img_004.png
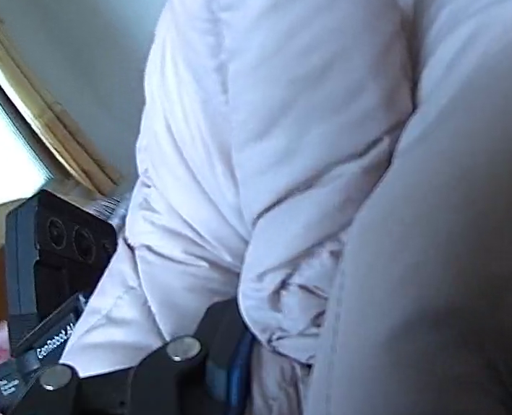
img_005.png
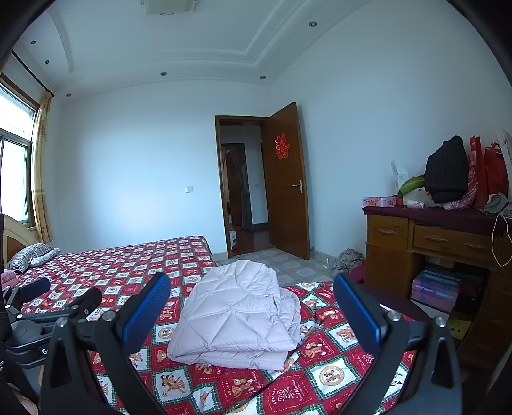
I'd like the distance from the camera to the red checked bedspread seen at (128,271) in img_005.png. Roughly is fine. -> About 0.9 meters.
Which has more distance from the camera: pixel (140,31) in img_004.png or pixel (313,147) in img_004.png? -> Pixel (140,31) in img_004.png.
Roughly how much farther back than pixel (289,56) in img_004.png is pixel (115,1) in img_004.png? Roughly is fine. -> About 2.3 meters.
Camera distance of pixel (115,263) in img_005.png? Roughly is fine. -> About 1.0 meters.
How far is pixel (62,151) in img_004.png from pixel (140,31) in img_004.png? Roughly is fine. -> About 0.9 meters.
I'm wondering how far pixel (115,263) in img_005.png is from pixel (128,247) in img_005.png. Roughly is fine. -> About 0.5 meters.
